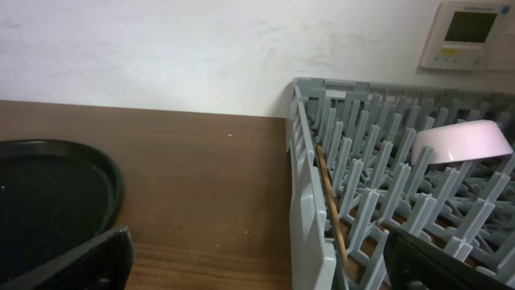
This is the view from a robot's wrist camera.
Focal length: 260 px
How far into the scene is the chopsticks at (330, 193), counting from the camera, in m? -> 0.350 m
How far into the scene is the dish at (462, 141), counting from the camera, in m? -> 0.332 m
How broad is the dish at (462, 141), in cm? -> 4.9 cm
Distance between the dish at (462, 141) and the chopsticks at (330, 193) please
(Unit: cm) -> 18.0 cm
